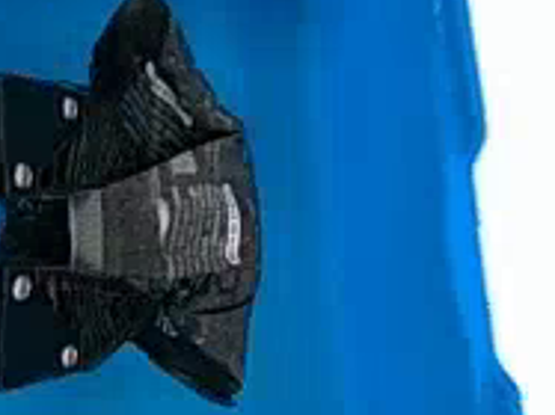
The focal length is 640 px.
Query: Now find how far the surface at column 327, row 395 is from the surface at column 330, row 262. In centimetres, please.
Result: Estimated: 5.5 centimetres.
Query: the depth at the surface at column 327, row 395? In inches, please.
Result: Roughly 10.2 inches.
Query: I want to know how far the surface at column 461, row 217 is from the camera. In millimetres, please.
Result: Around 217 millimetres.
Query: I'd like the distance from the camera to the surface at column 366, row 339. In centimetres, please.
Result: I'd say 25.3 centimetres.
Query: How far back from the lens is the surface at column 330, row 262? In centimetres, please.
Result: 26.9 centimetres or so.
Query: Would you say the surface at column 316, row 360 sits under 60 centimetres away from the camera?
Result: yes
